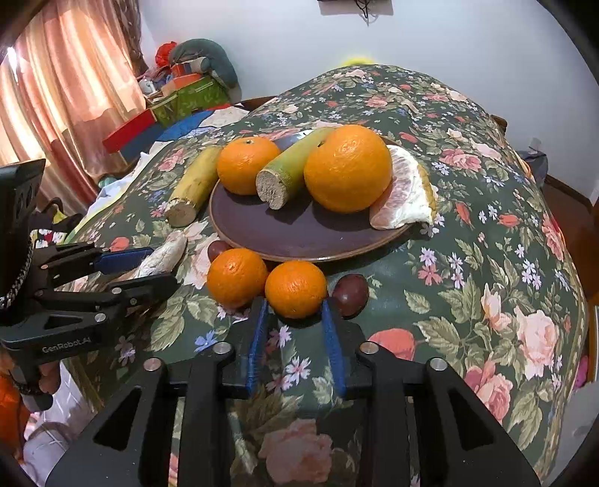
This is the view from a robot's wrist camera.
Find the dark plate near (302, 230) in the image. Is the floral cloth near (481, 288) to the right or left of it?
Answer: Right
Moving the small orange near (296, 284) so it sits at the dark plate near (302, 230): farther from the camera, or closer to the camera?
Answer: Farther
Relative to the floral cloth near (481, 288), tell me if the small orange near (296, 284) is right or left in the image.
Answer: Left
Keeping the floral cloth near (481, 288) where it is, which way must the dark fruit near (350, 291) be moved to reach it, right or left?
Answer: Right
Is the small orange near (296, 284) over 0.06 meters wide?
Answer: Nope
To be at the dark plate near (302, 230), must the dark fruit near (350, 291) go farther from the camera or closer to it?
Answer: Farther
